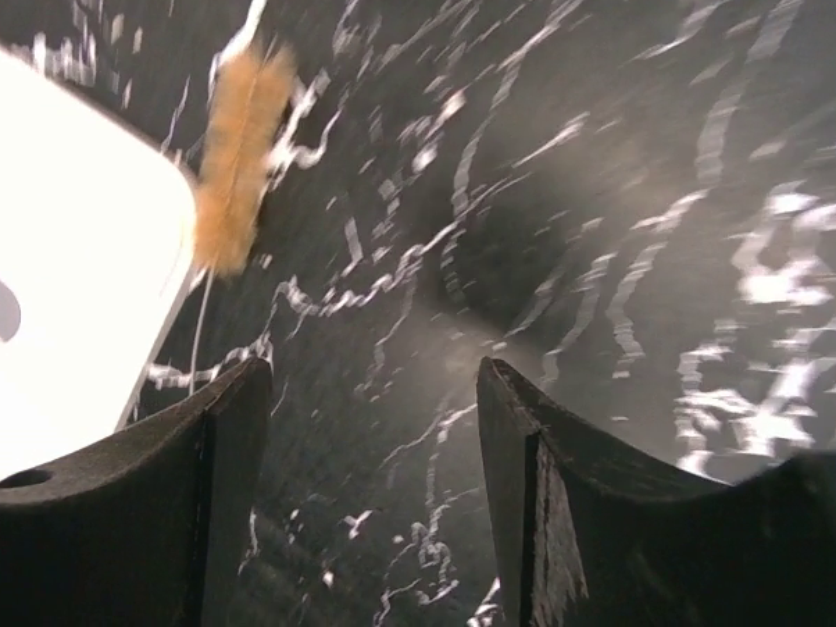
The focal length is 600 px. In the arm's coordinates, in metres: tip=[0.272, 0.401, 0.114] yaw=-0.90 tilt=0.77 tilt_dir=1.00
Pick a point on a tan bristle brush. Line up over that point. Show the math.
Tan bristle brush: pixel (256, 77)
Spot straight below the gripper: (453, 306)
Offset right in the image ≈ -0.074 m
Offset up in the image ≈ 0.089 m
Image right, in the arm's axes = (cos(yaw), sin(yaw)) = (cos(-0.90), sin(-0.90)) = (0.622, -0.783)
Image up, in the arm's axes = (-sin(yaw), cos(yaw)) = (0.783, 0.622)
Move = offset right × image right + offset up × image up = -0.074 × (0.622, -0.783) + 0.089 × (0.783, 0.622) = (0.024, 0.113) m
Target = tip + move = (0.272, 0.401) + (0.024, 0.113) = (0.296, 0.514) m
Distance to move = √(0.024² + 0.113²) = 0.116 m
Already lined up (within 0.02 m)? 0.116 ≥ 0.02, so no
